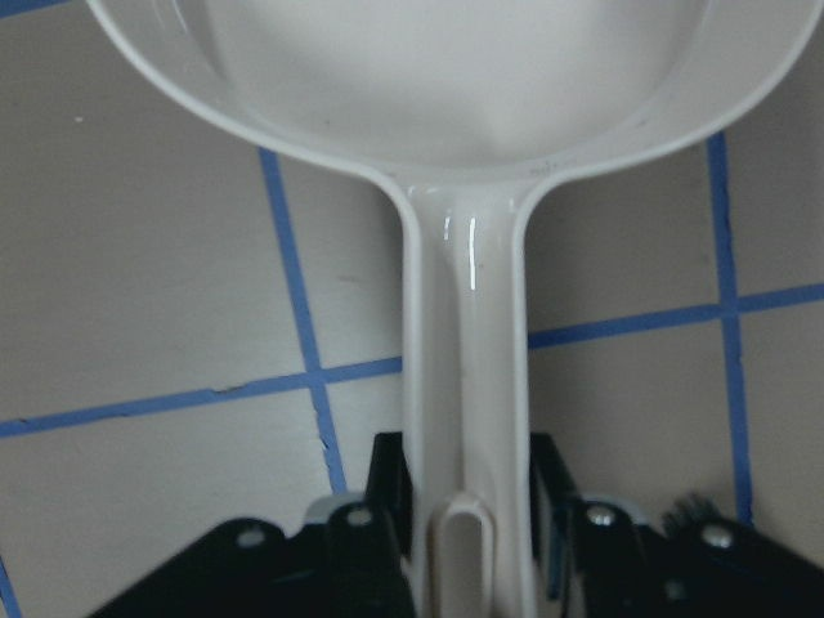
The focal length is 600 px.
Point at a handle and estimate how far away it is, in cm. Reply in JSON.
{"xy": [465, 327], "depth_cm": 15.6}
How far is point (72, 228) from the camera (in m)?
0.343
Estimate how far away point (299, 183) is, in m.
0.333
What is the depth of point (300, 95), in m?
0.217
